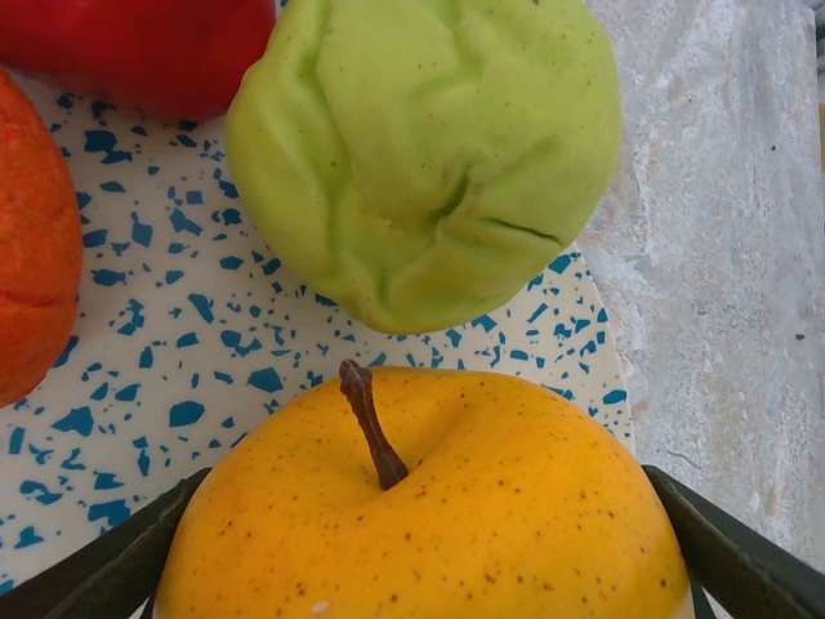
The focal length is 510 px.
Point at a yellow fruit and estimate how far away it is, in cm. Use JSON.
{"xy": [426, 516], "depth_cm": 6.1}
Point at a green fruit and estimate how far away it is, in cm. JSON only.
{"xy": [426, 142], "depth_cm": 6.8}
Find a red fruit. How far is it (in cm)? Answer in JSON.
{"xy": [129, 52], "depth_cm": 7.9}
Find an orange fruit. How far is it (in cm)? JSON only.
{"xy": [26, 232], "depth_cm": 6.1}
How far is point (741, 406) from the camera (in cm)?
19.3
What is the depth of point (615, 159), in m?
0.081
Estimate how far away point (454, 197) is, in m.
0.071
